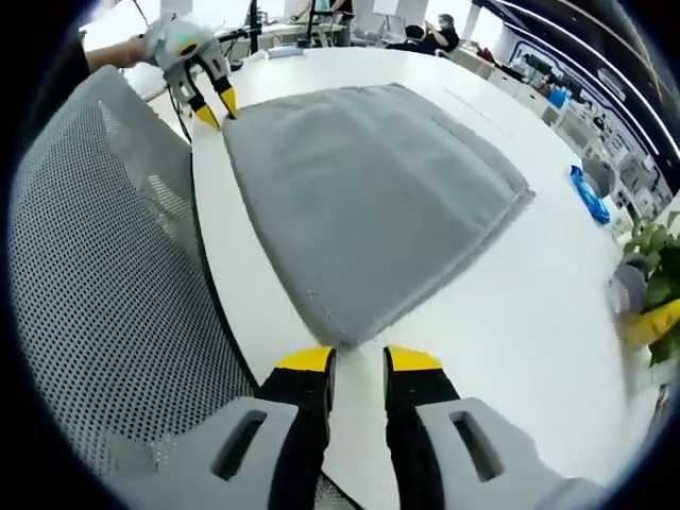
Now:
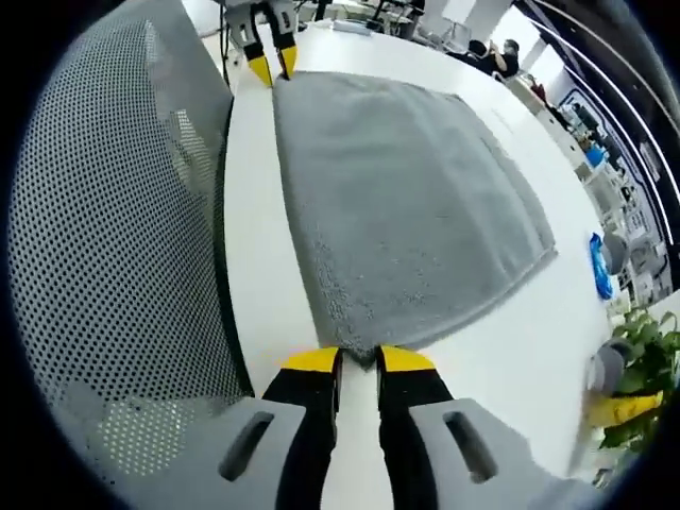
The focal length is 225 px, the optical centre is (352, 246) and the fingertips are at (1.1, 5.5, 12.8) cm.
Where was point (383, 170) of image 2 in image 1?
[331, 173]
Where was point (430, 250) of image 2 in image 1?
[393, 227]
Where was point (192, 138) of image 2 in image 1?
[170, 198]
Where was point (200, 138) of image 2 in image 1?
[177, 196]
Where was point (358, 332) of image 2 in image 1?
[343, 318]
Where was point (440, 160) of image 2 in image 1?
[387, 148]
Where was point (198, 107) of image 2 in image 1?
[165, 167]
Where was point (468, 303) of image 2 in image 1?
[443, 263]
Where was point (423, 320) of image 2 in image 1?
[402, 290]
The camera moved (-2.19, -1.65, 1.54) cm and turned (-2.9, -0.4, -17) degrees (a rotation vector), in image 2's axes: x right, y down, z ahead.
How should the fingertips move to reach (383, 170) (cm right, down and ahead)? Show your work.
In image 1: (331, 173)
Lens distortion: small
Corrected for the turn = (331, 173) rotated by (2.9, 0.4, 17) degrees = (357, 158)
Shift in x = 357 - 383 = -26 px
Pixels from centre = 357 - 352 = 5 px
Depth = (focal length * move right - pixels from centre * move ahead) / shift = (225 * (-2.19) - 5 * 1.54) / (-26) = (-492.75 - 7.7) / (-26) = -500.45 / (-26) = 19.2 cm
Right of the camera ≈ 2.7 cm
Down from the camera ≈ -6.9 cm
From the fingertips = (right, down, depth) - fingertips = (2.7, -6.9, 19.2) - (1.1, 5.5, 12.8) = (1.6, -12.4, 6.4) cm
Is that point where the fingertips would close? no
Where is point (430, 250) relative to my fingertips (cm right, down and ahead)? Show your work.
In image 1: (393, 227)
Lens distortion: too large to triangulate
Estimated depth ≈ 17.4 cm
Right of the camera ≈ 6.3 cm
Down from the camera ≈ 0.3 cm
From the fingertips = (right, down, depth) - fingertips = (6.3, 0.3, 17.4) - (1.1, 5.5, 12.8) = (5.2, -5.2, 4.6) cm
Is that point where the fingertips would close? no
